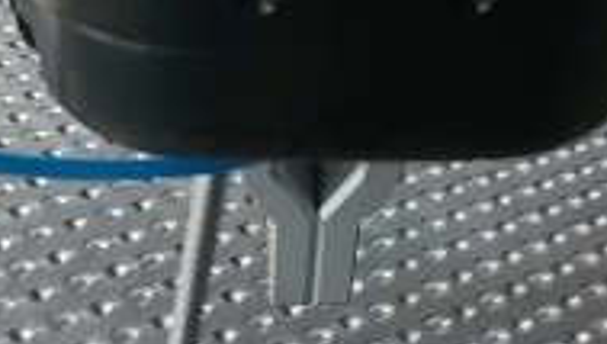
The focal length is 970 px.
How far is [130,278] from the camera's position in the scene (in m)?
0.32

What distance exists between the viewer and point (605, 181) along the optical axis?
1.454 feet

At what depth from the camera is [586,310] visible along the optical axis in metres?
0.36

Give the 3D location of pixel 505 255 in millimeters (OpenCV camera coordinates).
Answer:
(77, 32, 380)

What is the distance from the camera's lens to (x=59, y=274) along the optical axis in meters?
0.31

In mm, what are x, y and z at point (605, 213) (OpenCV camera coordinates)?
(126, 18, 419)

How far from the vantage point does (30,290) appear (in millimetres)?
304

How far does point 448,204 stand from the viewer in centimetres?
39.9

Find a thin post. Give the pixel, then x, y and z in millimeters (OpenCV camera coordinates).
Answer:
(191, 297), at (-30, 33, 257)

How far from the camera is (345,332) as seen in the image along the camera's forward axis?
0.32 metres

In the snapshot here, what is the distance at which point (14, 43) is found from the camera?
439mm
